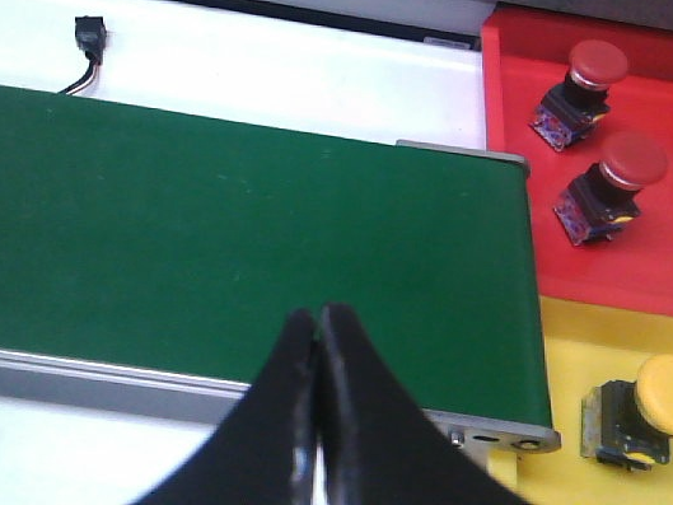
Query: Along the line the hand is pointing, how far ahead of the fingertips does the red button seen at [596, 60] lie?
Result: Approx. 31.7 cm.
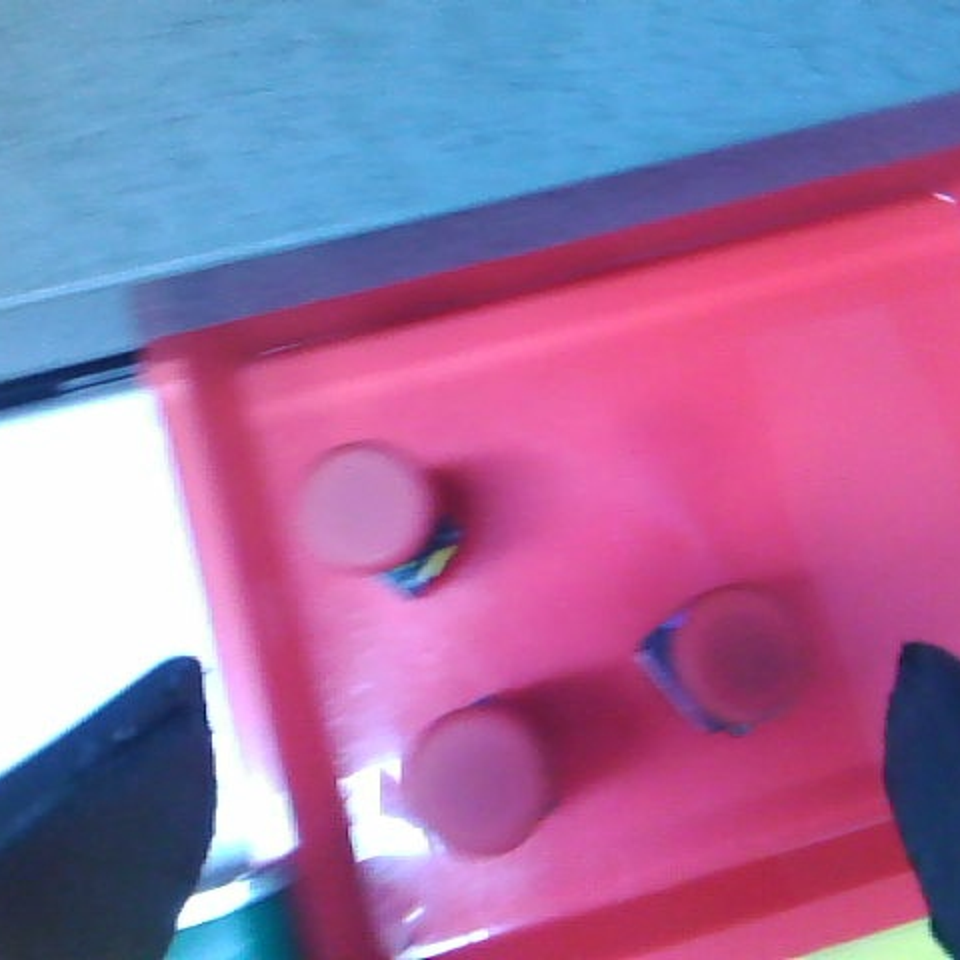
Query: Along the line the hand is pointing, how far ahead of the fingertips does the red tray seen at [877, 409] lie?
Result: Approx. 25.0 cm.
